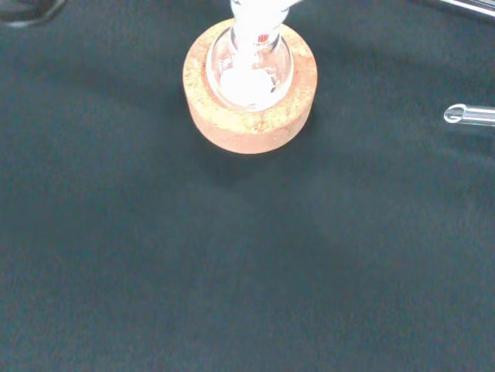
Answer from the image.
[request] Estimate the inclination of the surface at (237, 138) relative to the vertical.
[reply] 4 degrees.
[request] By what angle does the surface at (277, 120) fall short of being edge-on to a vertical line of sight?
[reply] 72 degrees.
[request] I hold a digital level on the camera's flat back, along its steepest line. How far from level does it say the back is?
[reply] 19 degrees.
